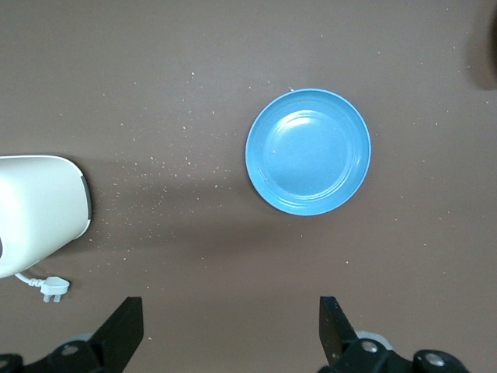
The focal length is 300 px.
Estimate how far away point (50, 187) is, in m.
0.378
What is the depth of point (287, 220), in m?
0.516
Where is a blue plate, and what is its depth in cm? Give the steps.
Position in the image: (307, 151)
Edge pixels: (308, 88), (308, 214)
Span in the image = 214 - 88 = 126 px
True span ≈ 19.7 cm
Depth = focal length · true span / span in the image = 300 · 19.7 / 126 = 46.9 cm
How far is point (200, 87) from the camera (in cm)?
46.3
